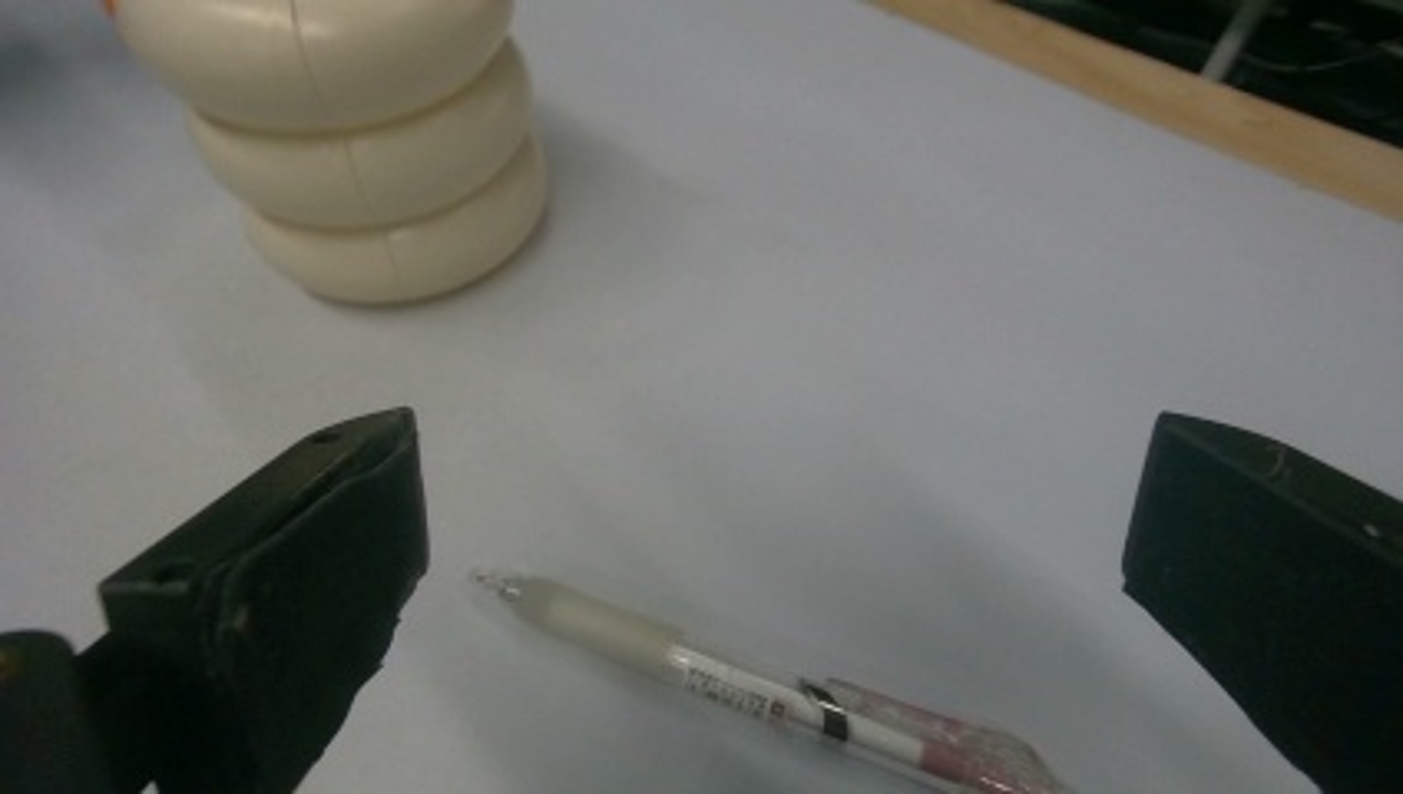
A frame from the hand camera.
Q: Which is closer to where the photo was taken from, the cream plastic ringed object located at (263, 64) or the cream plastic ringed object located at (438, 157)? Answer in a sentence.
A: Of the cream plastic ringed object located at (263, 64) and the cream plastic ringed object located at (438, 157), the one in front from the camera's view is the cream plastic ringed object located at (263, 64).
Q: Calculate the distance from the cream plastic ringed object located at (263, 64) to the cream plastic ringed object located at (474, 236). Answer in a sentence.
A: Measured in 3D, the distance from the cream plastic ringed object located at (263, 64) to the cream plastic ringed object located at (474, 236) is 74 mm.
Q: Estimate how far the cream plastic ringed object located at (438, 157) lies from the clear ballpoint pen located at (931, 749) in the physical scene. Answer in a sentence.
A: The straight-line distance between the clear ballpoint pen located at (931, 749) and the cream plastic ringed object located at (438, 157) is 197 mm.
